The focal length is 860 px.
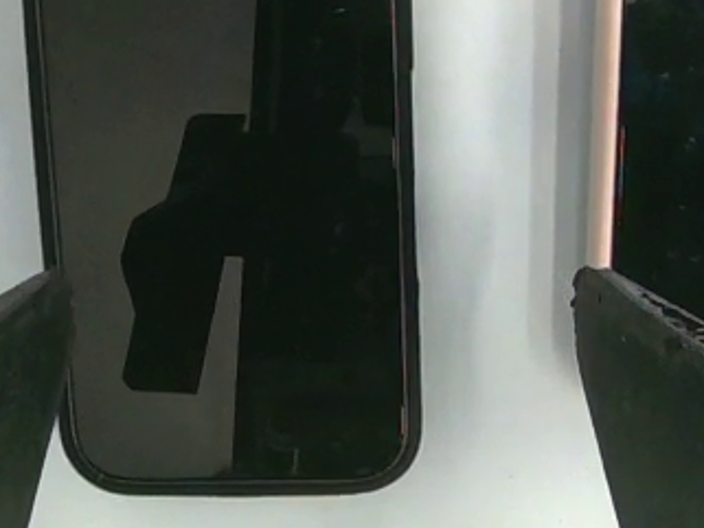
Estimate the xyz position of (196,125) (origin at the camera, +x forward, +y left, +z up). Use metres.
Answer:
(0.165, 0.031, 0.027)

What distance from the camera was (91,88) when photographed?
16.5 cm

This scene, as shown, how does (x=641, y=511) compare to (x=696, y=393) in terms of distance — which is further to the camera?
(x=641, y=511)

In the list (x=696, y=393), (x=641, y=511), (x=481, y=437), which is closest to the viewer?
(x=696, y=393)

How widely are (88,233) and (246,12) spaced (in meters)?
0.054

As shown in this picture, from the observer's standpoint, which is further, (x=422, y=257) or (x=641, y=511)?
(x=422, y=257)

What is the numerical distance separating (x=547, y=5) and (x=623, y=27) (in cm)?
1.6

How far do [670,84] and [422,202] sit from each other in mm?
52

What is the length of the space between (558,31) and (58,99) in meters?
0.100

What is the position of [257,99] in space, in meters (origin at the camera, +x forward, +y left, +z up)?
(0.164, 0.018, 0.032)

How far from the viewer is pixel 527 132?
17.1cm

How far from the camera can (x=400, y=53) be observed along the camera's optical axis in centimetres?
16.2

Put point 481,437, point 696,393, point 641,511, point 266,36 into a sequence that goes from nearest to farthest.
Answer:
point 696,393 < point 641,511 < point 266,36 < point 481,437

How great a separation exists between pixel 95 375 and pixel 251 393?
0.032 metres

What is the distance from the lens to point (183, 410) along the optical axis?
0.583ft

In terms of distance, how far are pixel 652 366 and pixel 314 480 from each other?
86 mm

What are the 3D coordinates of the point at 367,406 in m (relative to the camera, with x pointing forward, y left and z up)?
(0.176, -0.003, -0.028)

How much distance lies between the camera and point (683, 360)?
0.104 m

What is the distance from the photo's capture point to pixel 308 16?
161 mm

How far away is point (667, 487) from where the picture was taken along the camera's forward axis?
4.38 inches

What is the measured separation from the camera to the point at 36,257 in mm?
180

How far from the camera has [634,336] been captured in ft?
0.394
